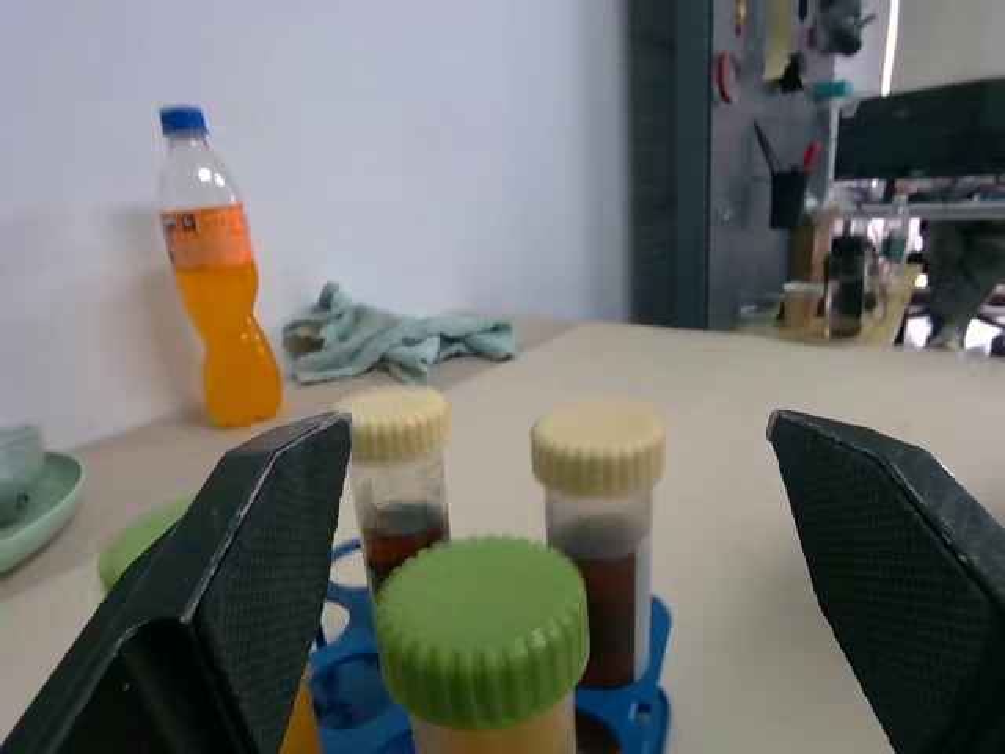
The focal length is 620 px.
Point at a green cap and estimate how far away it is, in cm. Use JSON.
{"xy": [482, 632], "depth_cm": 8.9}
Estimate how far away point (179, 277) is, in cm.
47.5
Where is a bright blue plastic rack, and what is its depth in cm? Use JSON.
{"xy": [636, 715], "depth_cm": 16.3}
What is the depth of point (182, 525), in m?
0.07
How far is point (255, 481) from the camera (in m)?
0.07
